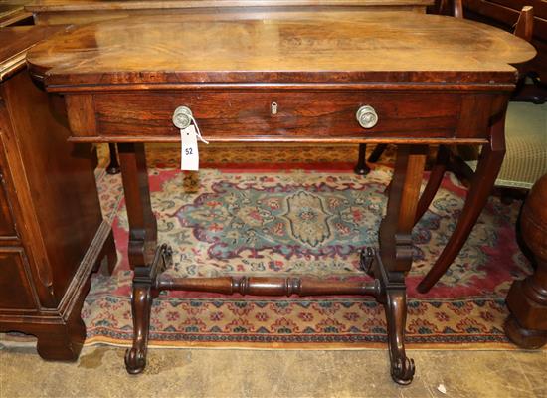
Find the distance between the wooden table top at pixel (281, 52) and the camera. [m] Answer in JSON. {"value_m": 1.26}
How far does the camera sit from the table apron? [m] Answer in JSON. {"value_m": 1.22}
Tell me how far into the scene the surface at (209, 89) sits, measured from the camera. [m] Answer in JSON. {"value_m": 1.18}
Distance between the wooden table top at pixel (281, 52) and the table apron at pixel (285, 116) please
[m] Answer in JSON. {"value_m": 0.13}
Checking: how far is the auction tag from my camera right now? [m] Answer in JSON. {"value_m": 1.23}
